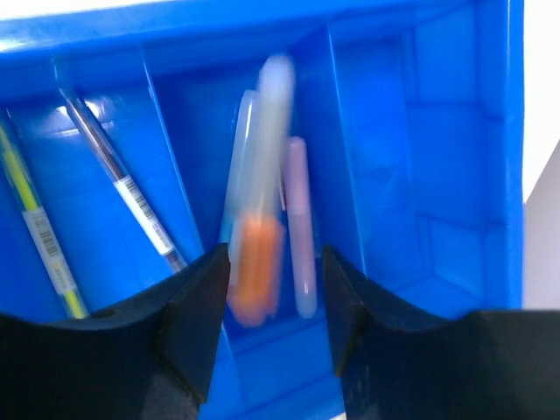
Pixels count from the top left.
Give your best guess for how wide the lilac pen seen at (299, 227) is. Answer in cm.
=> Around 1.5 cm
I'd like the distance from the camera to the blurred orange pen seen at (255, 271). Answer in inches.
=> Around 7.1 in
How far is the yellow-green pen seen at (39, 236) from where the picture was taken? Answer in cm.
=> Around 17.9 cm
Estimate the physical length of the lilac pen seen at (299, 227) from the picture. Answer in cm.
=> Around 11.8 cm
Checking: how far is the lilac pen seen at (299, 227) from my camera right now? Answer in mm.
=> Around 213 mm
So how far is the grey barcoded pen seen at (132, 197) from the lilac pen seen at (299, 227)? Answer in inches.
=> Around 3.9 in
